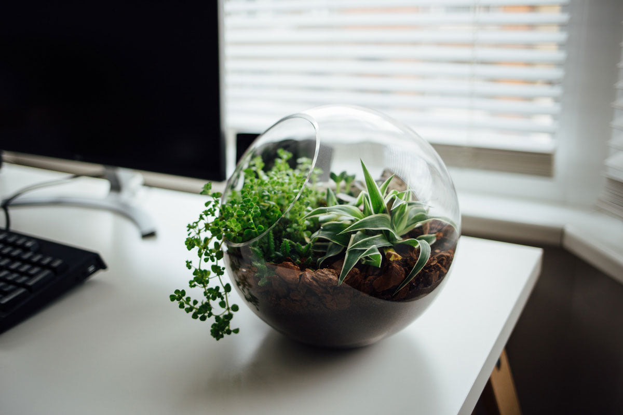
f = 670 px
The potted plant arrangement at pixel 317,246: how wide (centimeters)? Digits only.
24.6

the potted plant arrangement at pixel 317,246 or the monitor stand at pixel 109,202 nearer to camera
potted plant arrangement

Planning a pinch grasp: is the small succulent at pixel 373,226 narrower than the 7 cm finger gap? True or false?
false

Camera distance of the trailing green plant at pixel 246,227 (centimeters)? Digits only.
61.5

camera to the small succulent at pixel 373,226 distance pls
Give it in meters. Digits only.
0.591

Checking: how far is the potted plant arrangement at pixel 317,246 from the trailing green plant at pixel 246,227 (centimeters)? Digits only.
6.9

